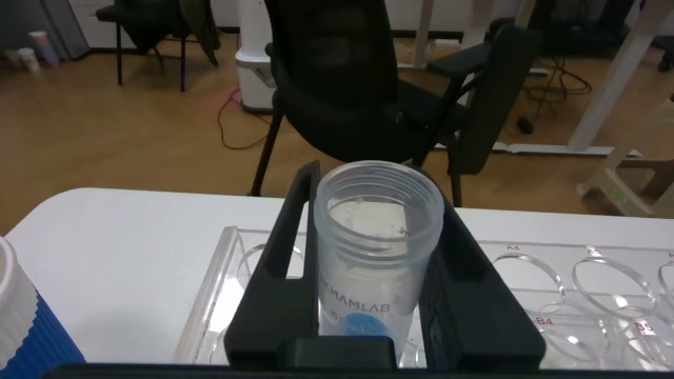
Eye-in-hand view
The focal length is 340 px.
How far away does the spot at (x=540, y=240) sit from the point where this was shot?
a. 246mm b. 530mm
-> a.
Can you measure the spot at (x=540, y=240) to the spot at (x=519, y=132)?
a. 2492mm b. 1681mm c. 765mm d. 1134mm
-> b.
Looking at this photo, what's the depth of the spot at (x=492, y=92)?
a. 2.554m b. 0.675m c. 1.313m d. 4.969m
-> b.
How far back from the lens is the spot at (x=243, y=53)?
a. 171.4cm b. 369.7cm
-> a.
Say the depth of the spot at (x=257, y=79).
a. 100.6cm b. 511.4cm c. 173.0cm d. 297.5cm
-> c.
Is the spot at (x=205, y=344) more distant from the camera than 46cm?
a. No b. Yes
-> a.
